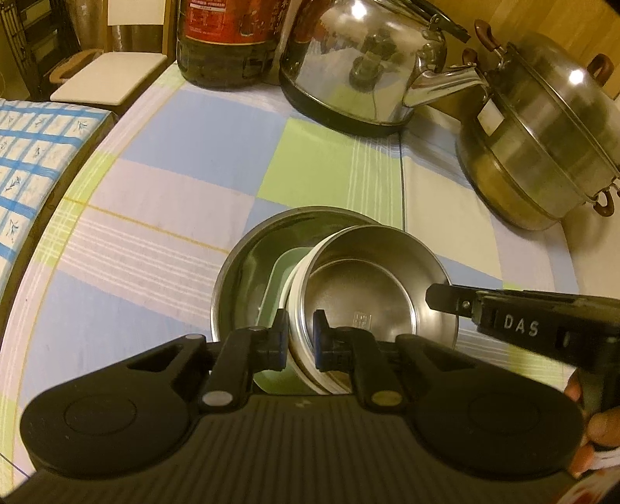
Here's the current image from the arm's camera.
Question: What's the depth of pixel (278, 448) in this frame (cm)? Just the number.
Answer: 4.5

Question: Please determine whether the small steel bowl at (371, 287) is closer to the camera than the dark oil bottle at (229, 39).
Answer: yes

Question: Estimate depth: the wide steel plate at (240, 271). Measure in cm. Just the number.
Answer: 23.0

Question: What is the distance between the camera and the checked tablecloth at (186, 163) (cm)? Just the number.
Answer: 29.8

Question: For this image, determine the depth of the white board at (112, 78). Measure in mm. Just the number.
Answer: 796

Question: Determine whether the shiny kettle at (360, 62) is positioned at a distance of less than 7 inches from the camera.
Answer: no

